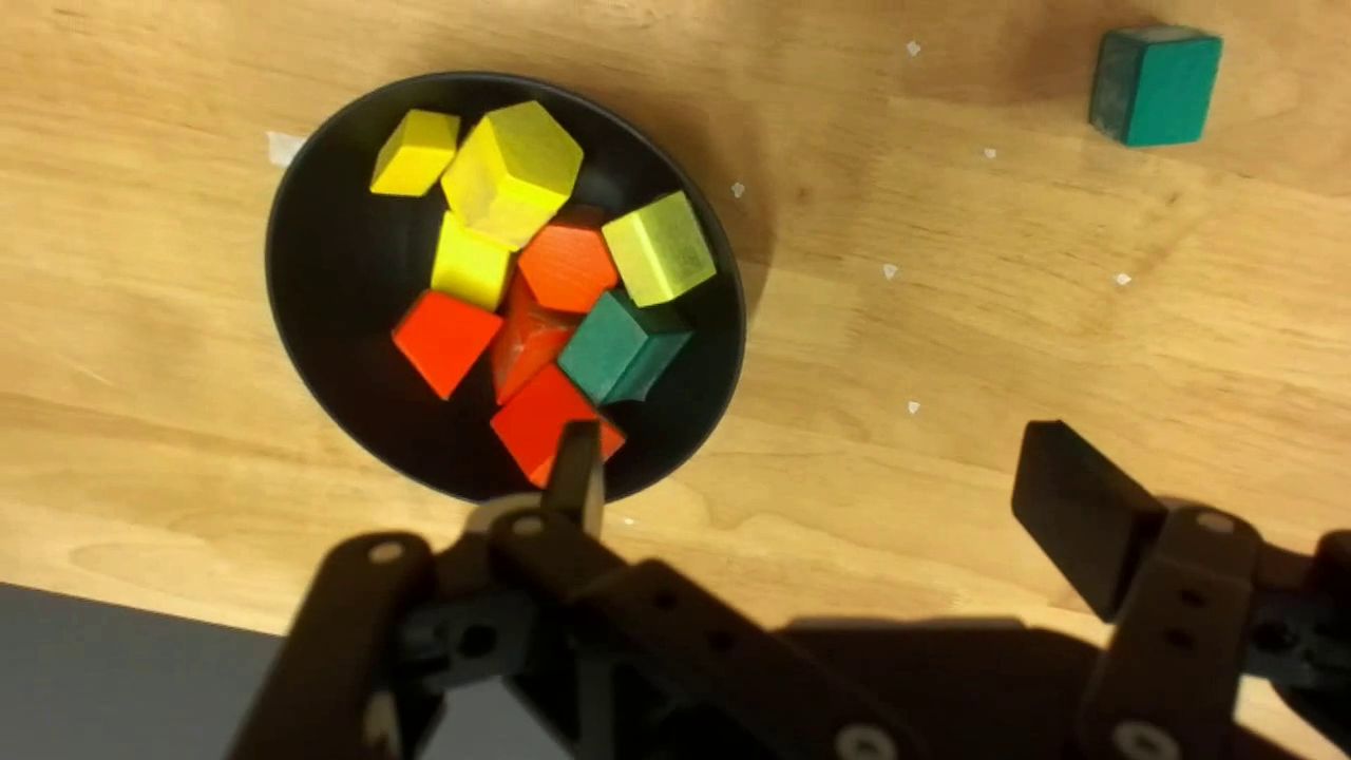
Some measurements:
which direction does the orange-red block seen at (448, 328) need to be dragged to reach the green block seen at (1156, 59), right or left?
right
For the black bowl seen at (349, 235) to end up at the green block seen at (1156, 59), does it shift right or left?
right
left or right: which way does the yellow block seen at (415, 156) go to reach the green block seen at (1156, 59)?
right
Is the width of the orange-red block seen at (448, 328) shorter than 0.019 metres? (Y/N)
N
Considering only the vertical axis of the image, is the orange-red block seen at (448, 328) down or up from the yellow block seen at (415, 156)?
down
